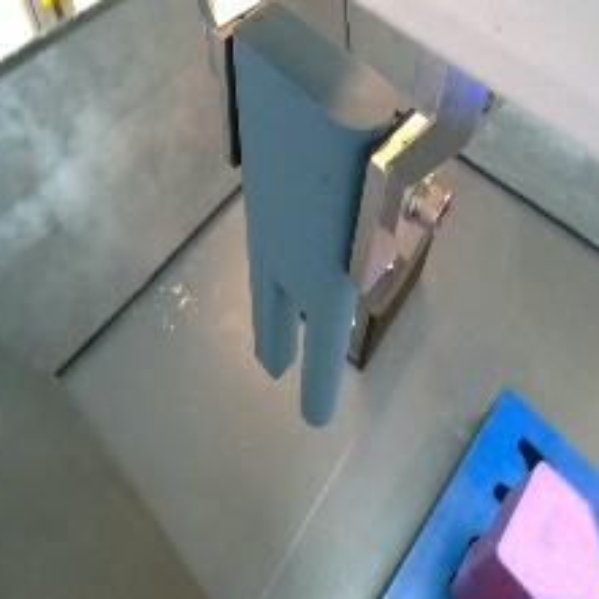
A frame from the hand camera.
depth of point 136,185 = 45.1 centimeters
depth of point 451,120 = 9.6 centimeters
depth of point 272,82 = 11.9 centimeters
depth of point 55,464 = 32.9 centimeters
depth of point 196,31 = 49.7 centimeters
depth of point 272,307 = 19.9 centimeters
